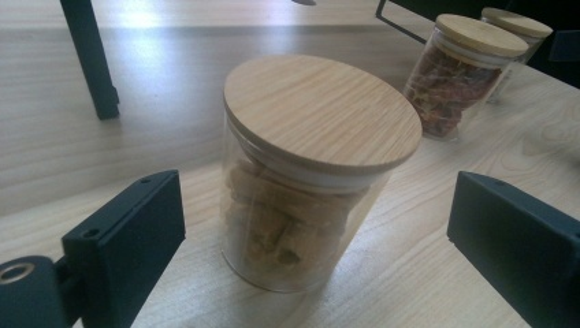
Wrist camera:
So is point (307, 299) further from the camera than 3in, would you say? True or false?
True.
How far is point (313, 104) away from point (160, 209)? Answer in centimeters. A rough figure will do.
Roughly 6cm.
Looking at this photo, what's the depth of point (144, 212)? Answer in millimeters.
Approximately 74mm.
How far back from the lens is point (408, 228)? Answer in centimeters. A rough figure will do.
It's about 18cm away.
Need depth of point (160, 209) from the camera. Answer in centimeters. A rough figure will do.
It's roughly 8cm from the lens.
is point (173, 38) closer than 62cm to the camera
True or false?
True.
